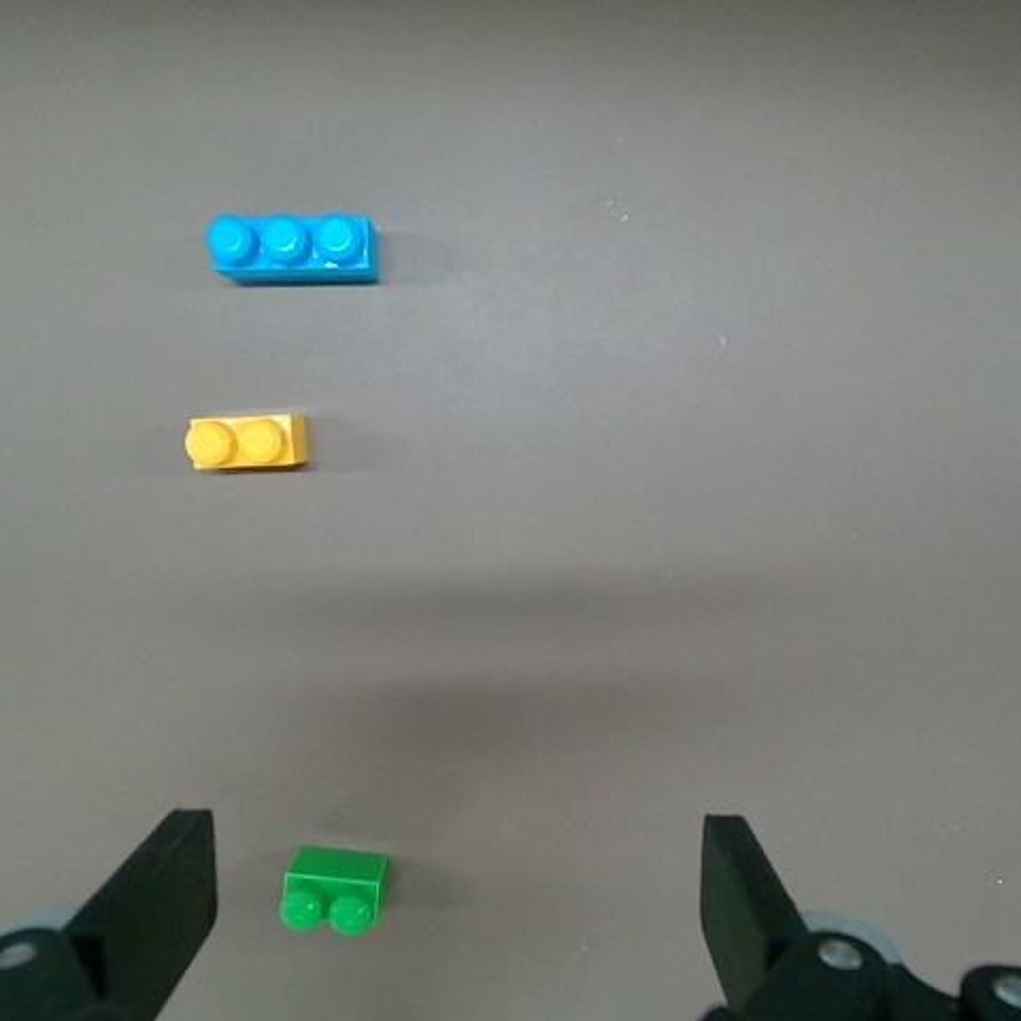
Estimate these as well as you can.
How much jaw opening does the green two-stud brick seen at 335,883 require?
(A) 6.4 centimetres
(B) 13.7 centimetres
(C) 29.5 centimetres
(A)
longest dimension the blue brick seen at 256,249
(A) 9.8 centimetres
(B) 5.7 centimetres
(A)
